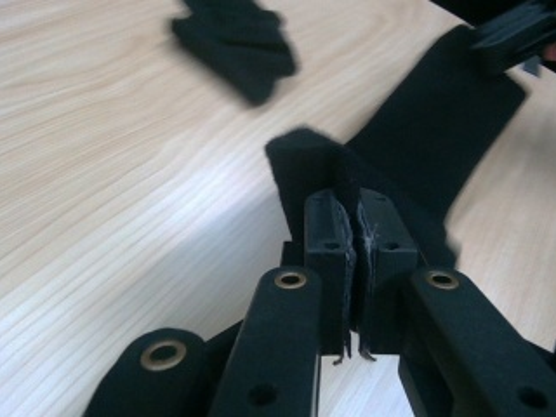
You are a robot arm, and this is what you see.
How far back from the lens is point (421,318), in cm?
~6 centimetres
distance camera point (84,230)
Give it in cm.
~20 centimetres
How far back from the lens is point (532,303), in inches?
~8 inches
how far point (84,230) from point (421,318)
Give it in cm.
~18 centimetres
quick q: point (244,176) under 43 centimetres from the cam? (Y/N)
Y
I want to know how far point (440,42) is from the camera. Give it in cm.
~22 centimetres
